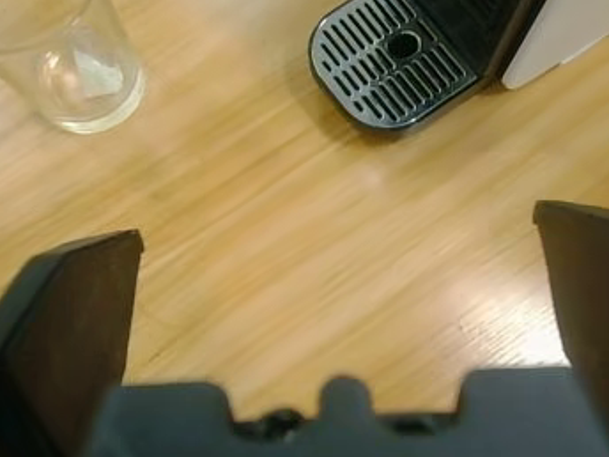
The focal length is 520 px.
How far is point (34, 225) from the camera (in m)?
0.296
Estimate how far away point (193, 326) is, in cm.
28.6
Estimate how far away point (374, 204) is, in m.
0.303
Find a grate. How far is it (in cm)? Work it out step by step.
Position in the image: (383, 61)
Edges: (338, 9), (428, 113)
Size in the image = sqrt((428 - 338)^2 + (113 - 9)^2) = 138 px
Actual size: about 8.0 cm
Depth = focal length * actual size / size in the image = 520 * 8.0 / 138 = 30.1 cm
